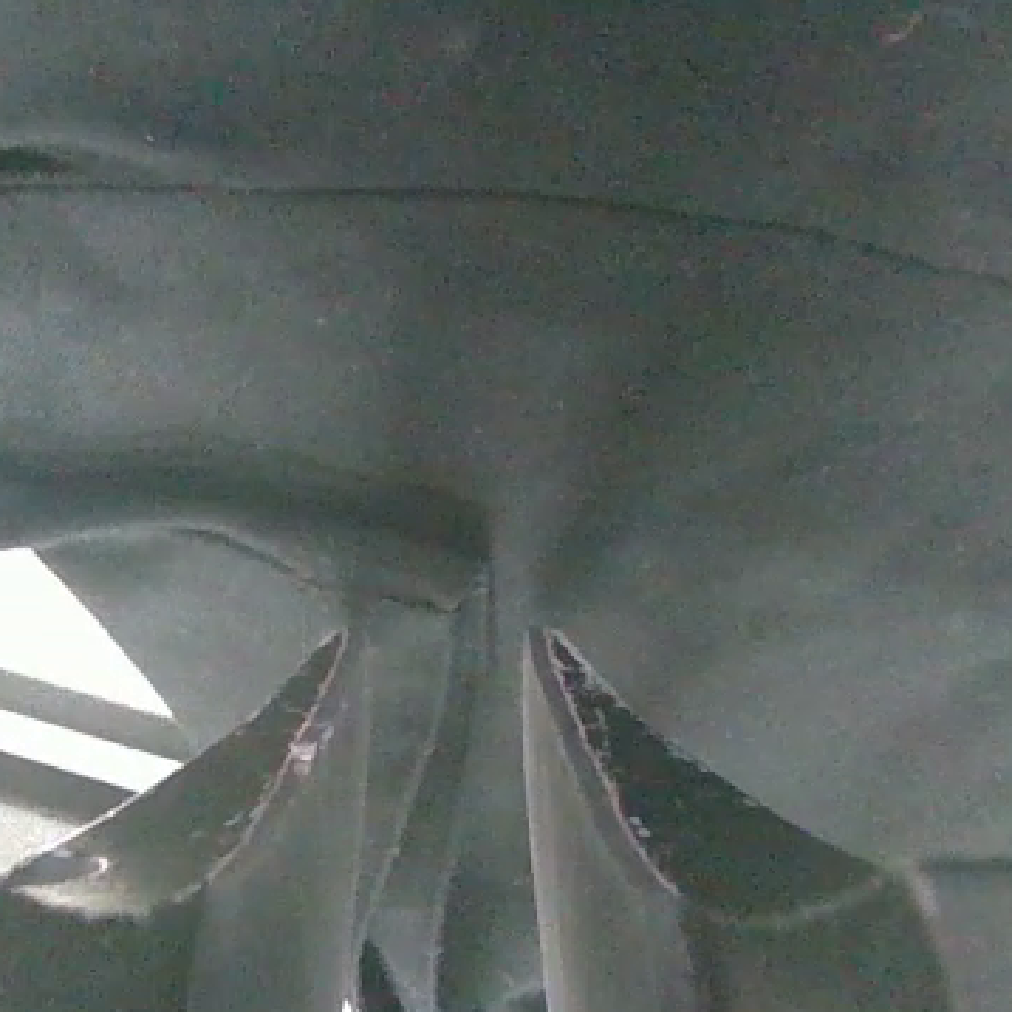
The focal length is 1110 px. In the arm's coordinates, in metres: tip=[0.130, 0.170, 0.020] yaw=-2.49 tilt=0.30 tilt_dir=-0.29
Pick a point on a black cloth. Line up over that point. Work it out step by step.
Black cloth: pixel (773, 264)
Going straight down, the gripper lands at: (447, 639)
Gap right in the image ≈ 0.035 m
Gap up in the image ≈ 0.056 m
Image right, in the arm's axes = (cos(yaw), sin(yaw)) = (cos(-2.49), sin(-2.49)) = (-0.795, -0.606)
Image up, in the arm's axes = (-sin(yaw), cos(yaw)) = (0.606, -0.795)
Move = gap right * image right + gap up * image up = 0.035 * (-0.795, -0.606) + 0.056 * (0.606, -0.795) = (0.006, -0.066) m
Goal = tip + move = (0.130, 0.170) + (0.006, -0.066) = (0.136, 0.104) m
Length of the move = sqrt(0.006^2 + (-0.066)^2) = 0.066 m
Lined up already (within 0.02 m)? 0.066 >= 0.02, so no
